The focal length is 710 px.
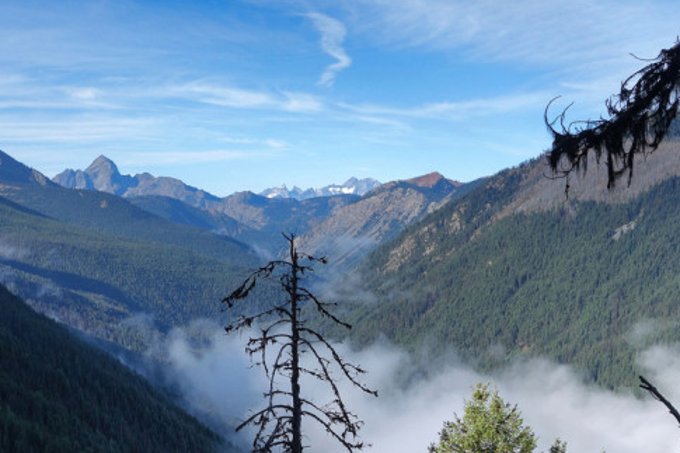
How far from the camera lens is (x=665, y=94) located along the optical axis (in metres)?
5.74

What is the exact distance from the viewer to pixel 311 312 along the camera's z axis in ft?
29.5

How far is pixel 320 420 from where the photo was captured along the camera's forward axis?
7620mm

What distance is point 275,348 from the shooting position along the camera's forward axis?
9142mm

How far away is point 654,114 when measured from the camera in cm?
573
